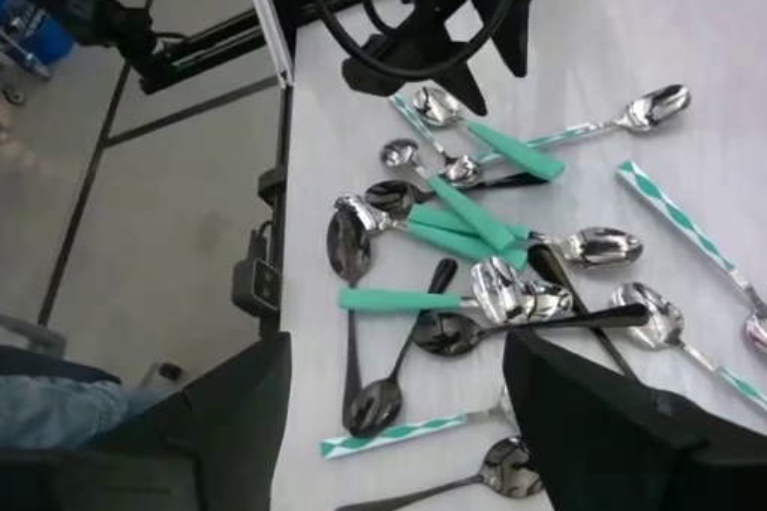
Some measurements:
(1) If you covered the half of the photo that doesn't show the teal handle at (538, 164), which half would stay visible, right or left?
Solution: right
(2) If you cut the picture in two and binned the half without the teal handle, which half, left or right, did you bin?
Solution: left
